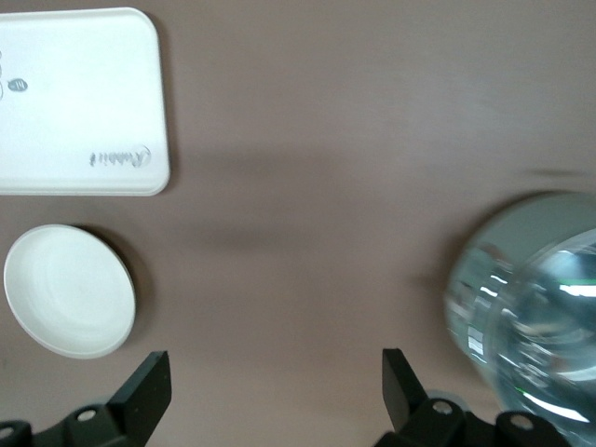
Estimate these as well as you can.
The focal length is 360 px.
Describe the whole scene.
A plain grey-brown surface is seen from above, with a white rounded rectangular item at the top left and a small white round dish below it. A shiny, see-through rounded object is partly in view on the right. Two black gripper fingers reach in from the bottom edge.
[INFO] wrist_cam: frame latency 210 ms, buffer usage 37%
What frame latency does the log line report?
210 ms
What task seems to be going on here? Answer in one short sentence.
A gripper seems to be moving over a table with a few items on it, but the exact task isn't clear.
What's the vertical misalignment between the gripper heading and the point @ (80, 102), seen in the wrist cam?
Up: 17.8 cm.
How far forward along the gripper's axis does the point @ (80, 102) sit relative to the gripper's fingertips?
30.8 cm.
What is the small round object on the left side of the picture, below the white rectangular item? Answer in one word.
Dish
